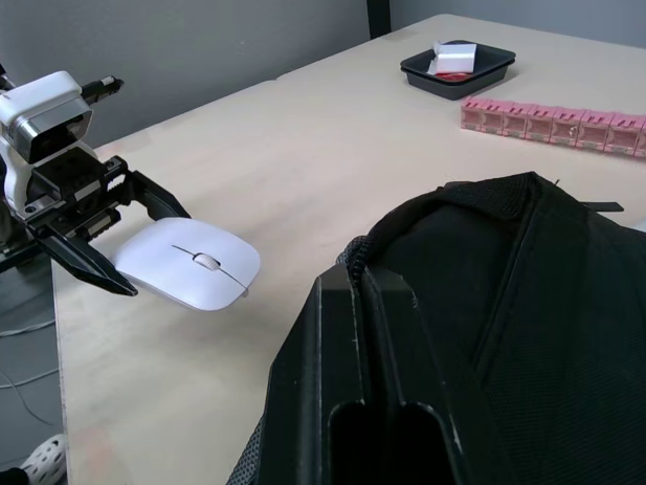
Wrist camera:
Q: Judging by depth only, is point (644, 224) nearer to the viewer than point (47, 450)? Answer in JSON.
A: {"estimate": true}
Q: Judging by depth only, is point (620, 129) nearer to the viewer than point (327, 284)? Answer in JSON.
A: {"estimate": false}
Q: Judging by depth only, is point (431, 60) nearer to the viewer than point (21, 471)? Answer in JSON.
A: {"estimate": true}
Q: Point (312, 195) is how far from the camera in inches? Roughly is fine. Answer in JSON.
A: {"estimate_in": 17}
